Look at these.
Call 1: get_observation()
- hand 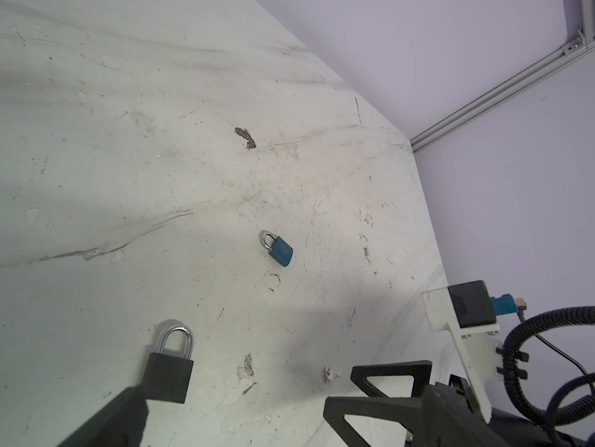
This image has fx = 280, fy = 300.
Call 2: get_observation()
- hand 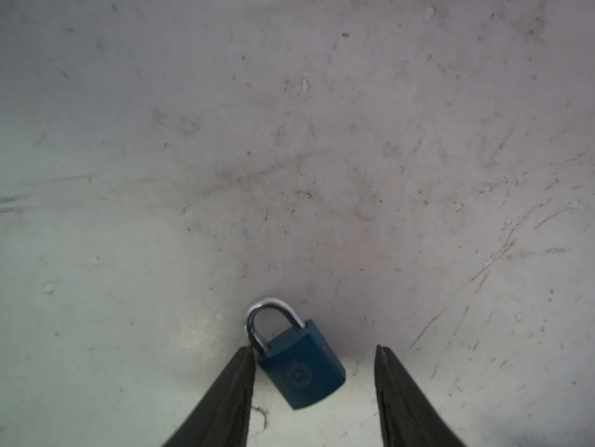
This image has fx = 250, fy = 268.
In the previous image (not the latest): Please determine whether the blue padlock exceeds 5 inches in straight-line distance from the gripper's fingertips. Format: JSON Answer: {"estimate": true}
